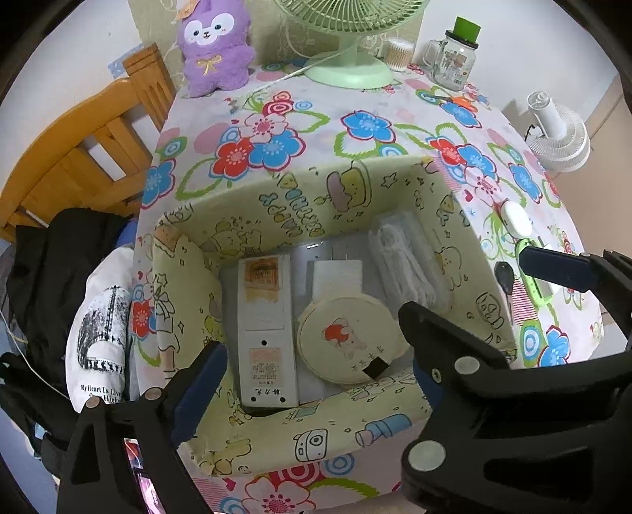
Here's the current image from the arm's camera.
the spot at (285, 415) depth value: 15 cm
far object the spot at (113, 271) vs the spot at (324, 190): the spot at (113, 271)
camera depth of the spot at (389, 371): 19 cm
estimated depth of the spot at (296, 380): 17 cm
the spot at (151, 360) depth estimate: 19 cm
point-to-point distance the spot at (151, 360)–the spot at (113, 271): 33 cm
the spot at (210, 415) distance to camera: 12 cm
